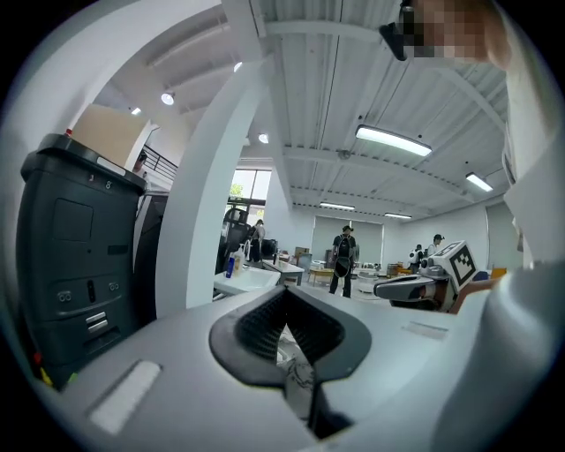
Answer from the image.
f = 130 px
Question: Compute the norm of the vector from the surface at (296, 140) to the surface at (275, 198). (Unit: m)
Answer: 3.20 m

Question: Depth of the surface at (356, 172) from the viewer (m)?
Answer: 2.66 m

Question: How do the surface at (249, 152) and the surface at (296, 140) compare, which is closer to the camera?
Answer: The surface at (296, 140)

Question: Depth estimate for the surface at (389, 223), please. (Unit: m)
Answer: 4.26 m

